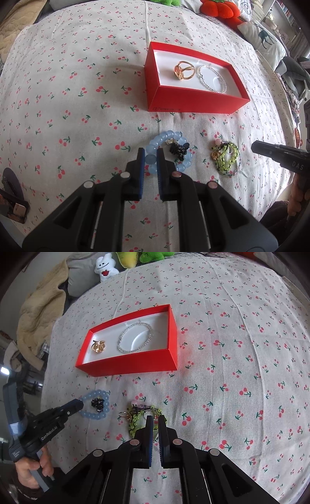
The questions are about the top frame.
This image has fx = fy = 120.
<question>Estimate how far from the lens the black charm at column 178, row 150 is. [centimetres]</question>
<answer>14.3 cm</answer>
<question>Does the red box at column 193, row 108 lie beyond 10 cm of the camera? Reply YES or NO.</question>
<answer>YES</answer>
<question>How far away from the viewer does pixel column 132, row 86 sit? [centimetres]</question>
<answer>17.2 cm</answer>
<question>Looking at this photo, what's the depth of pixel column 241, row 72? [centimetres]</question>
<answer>28.3 cm</answer>
